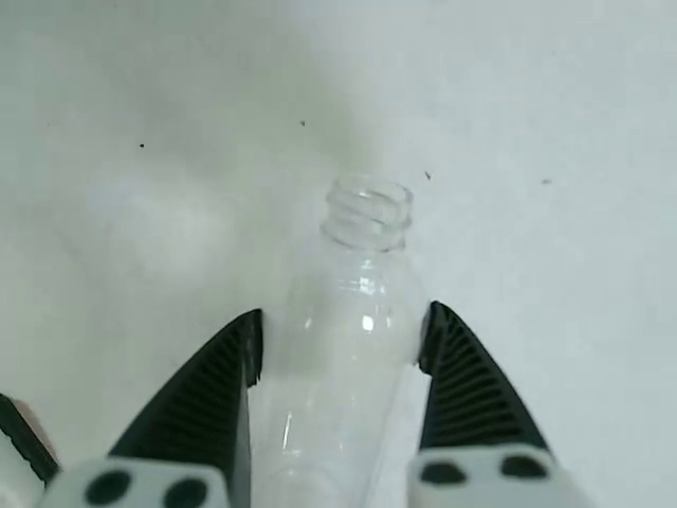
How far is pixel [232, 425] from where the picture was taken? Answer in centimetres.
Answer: Close to 9.0 centimetres.
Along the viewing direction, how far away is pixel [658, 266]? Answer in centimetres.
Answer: 16.3 centimetres from the camera.
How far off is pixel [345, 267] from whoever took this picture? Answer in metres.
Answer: The depth is 0.159 metres.
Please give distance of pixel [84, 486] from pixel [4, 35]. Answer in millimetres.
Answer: Close to 142 millimetres.
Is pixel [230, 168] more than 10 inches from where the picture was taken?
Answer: Nope.
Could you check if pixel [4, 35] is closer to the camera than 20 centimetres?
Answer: Yep.
